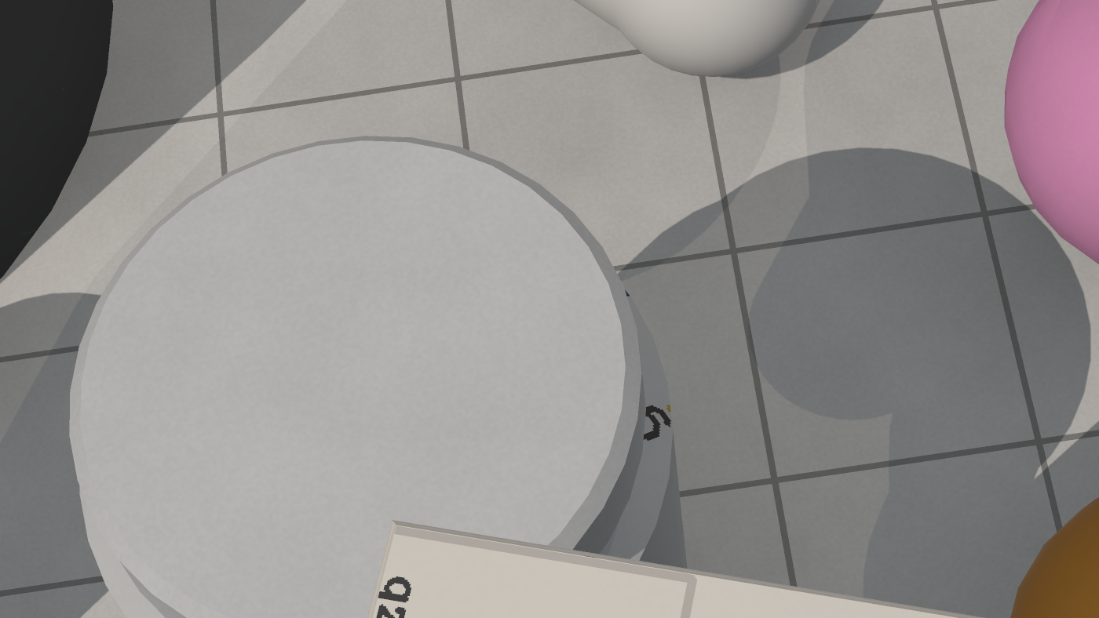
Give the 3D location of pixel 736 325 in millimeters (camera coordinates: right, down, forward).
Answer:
(36, 3, 471)

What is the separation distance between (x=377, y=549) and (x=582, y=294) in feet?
0.145

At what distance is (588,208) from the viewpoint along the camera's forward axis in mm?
486

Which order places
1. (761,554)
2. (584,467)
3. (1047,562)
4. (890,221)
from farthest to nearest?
(890,221)
(761,554)
(1047,562)
(584,467)

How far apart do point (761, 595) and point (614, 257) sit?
0.231m

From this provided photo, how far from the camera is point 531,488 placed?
0.312m

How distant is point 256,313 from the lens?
12.90 inches

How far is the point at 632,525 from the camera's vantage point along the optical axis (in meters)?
0.328

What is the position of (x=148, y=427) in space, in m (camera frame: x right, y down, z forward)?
(-0.053, 0.016, 0.321)

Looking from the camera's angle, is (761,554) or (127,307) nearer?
(127,307)

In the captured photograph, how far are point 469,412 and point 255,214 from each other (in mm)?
43

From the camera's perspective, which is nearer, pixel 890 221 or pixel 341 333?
pixel 341 333

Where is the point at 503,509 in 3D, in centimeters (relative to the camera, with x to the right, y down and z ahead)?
(-0.6, 2.6, 31.1)

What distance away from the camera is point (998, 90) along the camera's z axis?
19.32 inches

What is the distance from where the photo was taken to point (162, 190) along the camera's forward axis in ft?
1.631

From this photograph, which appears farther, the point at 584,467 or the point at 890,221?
the point at 890,221

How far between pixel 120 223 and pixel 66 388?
0.124 ft

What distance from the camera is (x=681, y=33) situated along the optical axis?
469 millimetres

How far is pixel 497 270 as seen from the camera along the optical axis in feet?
1.074

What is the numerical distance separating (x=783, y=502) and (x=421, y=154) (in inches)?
5.65

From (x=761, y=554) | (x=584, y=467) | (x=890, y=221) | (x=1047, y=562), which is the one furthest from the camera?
(x=890, y=221)

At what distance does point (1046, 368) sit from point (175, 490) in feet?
0.668

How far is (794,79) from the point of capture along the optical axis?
1.627 feet
